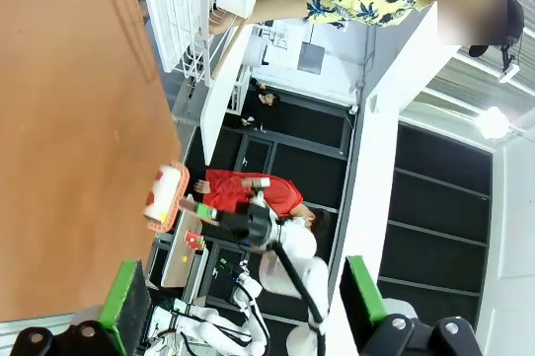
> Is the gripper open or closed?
The gripper is open, with its two jaws wide apart.
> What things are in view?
Wooden tabletop, small basket, white robot arms, white wire rack, people, dark windows, ceiling light.
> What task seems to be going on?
Robot arms seem to be handling small items around a basket on a tabletop.
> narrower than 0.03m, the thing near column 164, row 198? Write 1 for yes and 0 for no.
0
